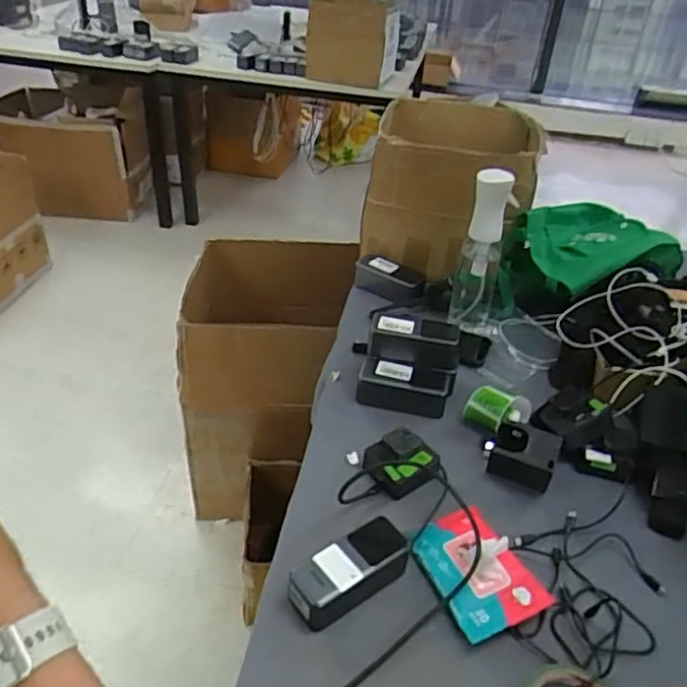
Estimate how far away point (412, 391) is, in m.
0.890
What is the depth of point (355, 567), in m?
0.648
